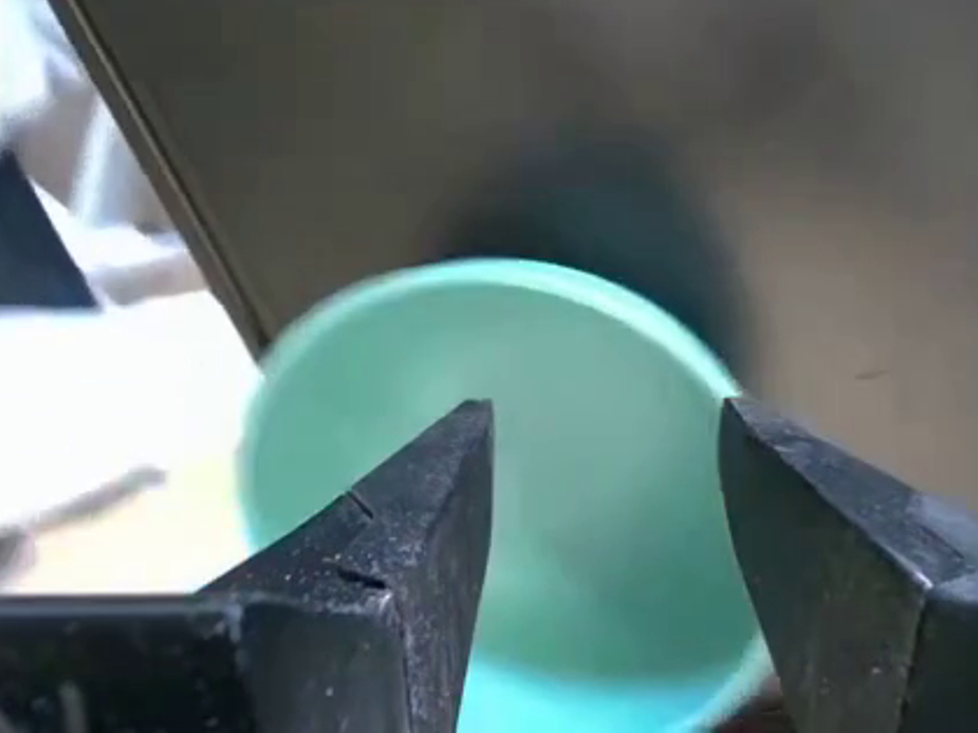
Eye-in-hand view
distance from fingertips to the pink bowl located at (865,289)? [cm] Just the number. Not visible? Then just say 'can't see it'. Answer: can't see it
